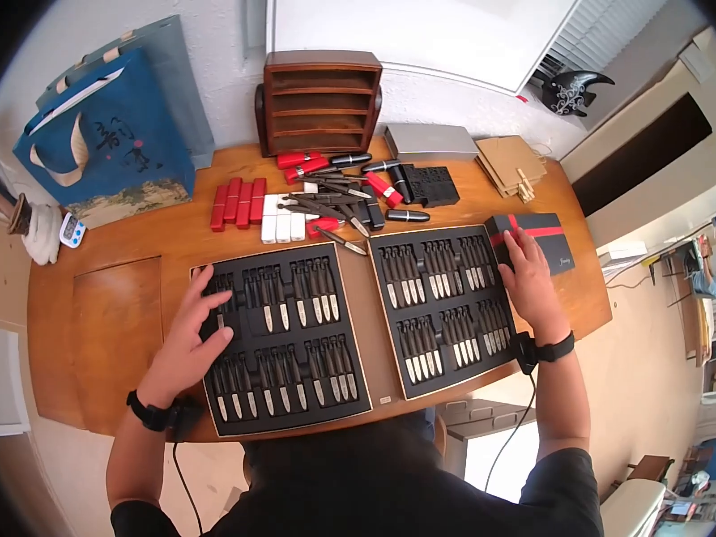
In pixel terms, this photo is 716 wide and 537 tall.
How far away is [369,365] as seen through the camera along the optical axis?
363 mm

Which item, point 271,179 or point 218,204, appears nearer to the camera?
point 218,204

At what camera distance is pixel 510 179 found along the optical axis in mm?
504

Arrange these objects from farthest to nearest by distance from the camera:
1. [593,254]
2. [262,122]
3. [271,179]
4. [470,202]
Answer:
[593,254], [470,202], [271,179], [262,122]

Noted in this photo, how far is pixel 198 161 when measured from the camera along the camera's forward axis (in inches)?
16.06

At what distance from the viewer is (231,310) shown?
357 millimetres

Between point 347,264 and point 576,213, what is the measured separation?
2.160 ft

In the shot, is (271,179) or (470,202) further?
(470,202)

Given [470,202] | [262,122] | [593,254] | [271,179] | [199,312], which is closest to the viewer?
[199,312]

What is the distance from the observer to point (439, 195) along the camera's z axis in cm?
46.2

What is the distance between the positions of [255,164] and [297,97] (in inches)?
6.09

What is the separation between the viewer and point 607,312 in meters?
0.506

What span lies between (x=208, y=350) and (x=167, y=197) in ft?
0.887

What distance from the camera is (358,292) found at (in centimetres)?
39.4

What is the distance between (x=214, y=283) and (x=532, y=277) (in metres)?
0.470

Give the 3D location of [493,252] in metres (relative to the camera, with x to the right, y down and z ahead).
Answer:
(0.238, -0.029, 0.446)

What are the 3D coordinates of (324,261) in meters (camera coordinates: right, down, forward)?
(-0.048, -0.010, 0.392)

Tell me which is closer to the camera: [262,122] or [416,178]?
[262,122]

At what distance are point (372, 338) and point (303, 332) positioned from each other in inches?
3.73

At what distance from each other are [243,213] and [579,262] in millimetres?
739

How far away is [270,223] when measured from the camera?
1.291 feet

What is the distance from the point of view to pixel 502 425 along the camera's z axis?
0.627 meters

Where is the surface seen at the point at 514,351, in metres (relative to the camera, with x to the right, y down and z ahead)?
(0.259, 0.137, 0.388)
